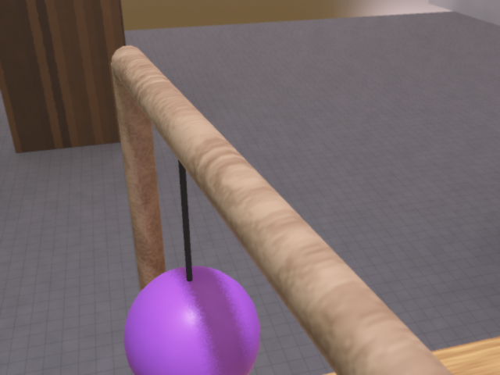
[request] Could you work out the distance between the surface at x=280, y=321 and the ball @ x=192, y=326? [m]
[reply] 1.43 metres
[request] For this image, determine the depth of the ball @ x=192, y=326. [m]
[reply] 0.20 metres
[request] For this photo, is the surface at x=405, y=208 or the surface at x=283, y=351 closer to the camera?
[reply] the surface at x=283, y=351
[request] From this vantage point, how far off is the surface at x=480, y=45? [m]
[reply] 4.09 metres
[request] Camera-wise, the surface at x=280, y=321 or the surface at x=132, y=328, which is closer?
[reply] the surface at x=132, y=328
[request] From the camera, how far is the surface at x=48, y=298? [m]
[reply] 1.66 metres
